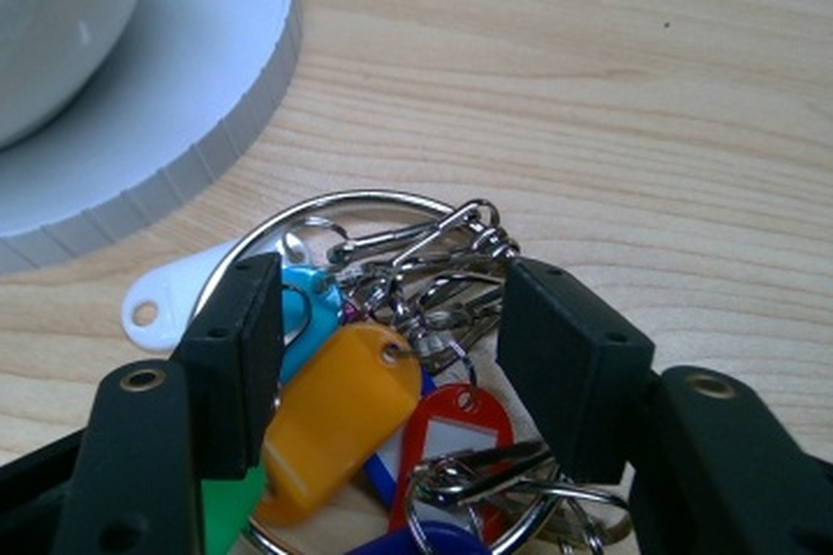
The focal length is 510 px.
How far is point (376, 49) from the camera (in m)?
0.16
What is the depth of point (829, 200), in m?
0.13
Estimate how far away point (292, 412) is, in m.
0.10
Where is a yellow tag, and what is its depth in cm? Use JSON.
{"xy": [350, 398], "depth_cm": 9.6}
